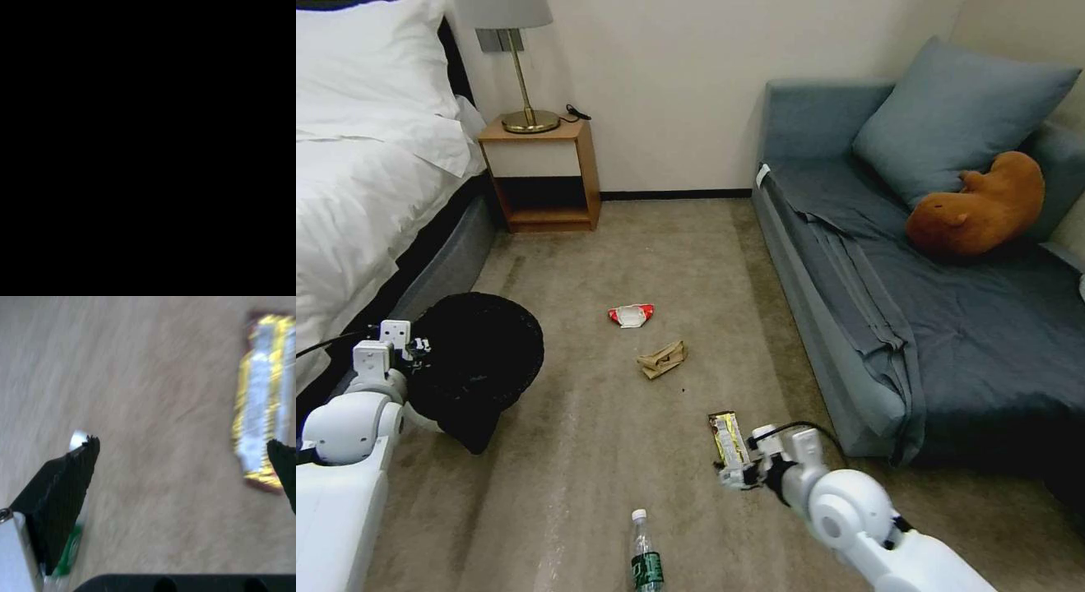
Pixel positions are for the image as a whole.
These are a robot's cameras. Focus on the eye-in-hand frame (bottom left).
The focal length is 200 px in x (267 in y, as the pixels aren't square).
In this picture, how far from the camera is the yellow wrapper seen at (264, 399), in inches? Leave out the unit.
11.0

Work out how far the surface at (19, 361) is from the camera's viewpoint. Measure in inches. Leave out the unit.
16.6

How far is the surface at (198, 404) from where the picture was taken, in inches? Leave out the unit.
12.2

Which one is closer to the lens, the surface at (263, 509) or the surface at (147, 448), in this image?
surface at (263, 509)

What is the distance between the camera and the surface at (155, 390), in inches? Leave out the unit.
13.2

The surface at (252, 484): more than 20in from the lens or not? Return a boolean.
false

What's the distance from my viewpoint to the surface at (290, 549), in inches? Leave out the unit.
9.5

